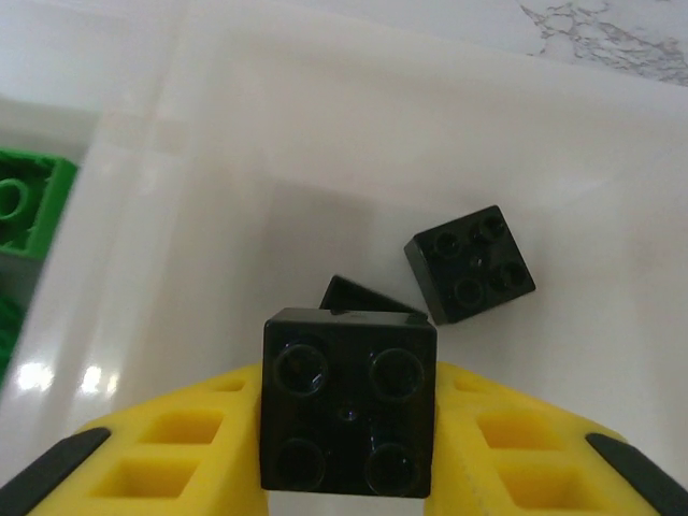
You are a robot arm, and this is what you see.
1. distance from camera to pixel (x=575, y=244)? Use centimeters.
Estimated at 12.5 centimeters.
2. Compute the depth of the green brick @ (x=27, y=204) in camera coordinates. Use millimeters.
About 129 millimeters from the camera.
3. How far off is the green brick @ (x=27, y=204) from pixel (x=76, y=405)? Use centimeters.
Close to 8.8 centimeters.
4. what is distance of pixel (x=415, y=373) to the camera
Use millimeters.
I'd estimate 73 millimeters.
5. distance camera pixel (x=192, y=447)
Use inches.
Its depth is about 2.4 inches.
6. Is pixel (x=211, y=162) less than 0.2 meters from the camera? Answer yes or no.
Yes
